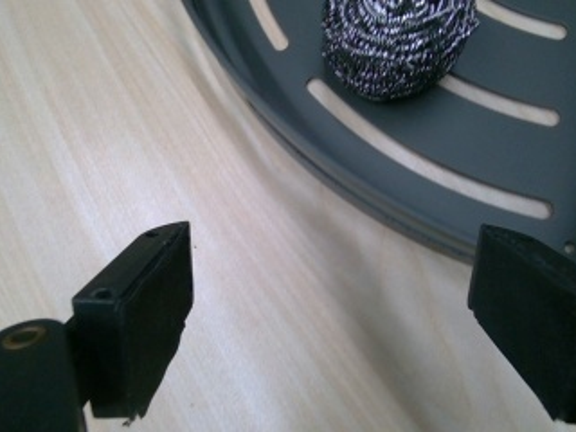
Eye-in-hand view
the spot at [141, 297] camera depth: 0.07 meters
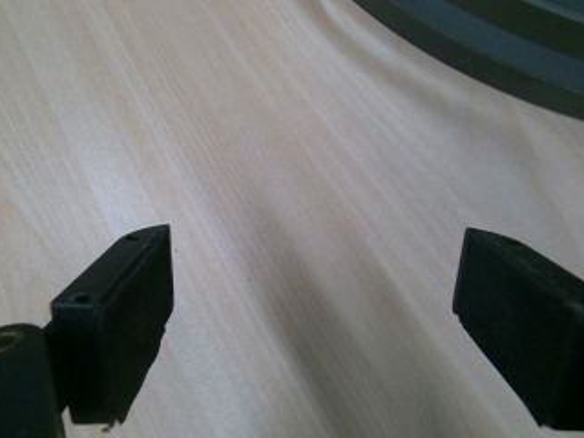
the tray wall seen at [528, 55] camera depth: 0.15 meters
